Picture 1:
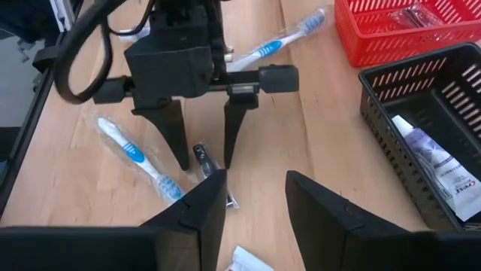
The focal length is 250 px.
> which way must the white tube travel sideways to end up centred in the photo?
Left
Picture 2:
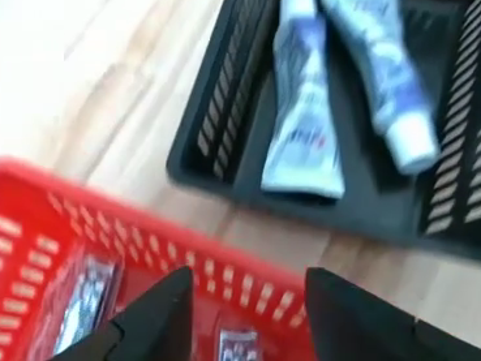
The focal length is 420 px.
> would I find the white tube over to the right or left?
Right
